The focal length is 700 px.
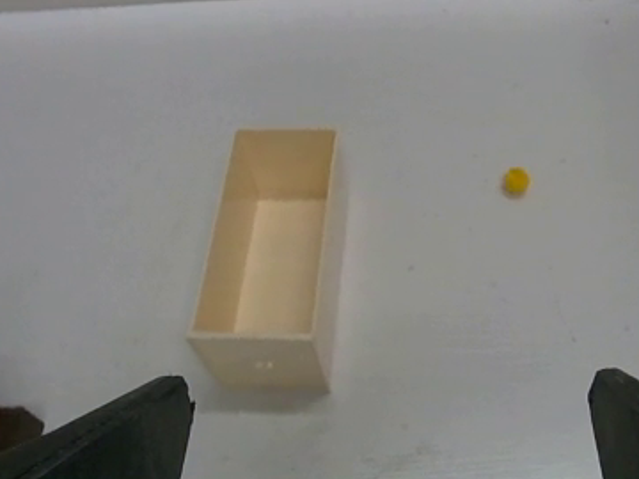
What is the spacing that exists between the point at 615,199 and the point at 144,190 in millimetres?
364

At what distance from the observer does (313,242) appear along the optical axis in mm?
520

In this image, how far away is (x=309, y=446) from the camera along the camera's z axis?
43.2 centimetres

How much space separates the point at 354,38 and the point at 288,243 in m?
0.23

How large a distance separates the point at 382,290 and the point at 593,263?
5.98 inches

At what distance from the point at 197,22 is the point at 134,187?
19.8cm

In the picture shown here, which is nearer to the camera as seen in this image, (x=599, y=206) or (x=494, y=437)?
(x=494, y=437)

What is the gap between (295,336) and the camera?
1.296ft

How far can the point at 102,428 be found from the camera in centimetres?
11.3

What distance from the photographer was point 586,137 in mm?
550

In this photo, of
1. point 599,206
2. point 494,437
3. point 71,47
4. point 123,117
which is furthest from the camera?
point 71,47

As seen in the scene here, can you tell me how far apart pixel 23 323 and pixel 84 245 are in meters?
0.07

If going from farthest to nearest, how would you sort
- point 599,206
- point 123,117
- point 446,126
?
point 123,117 > point 446,126 > point 599,206

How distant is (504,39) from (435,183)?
0.18 meters

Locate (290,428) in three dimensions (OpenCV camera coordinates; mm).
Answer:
(-18, 119, 441)

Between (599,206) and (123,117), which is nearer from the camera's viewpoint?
(599,206)

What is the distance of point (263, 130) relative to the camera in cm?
49.2

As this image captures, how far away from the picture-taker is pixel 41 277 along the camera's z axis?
0.54 metres

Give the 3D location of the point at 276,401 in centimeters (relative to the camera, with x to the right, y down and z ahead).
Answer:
(-2.8, 10.5, 45.3)

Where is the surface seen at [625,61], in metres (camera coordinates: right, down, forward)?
(0.266, -0.157, 0.594)

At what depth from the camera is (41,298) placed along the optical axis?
20.80 inches

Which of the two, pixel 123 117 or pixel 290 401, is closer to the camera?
pixel 290 401

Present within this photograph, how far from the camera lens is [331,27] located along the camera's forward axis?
2.177ft
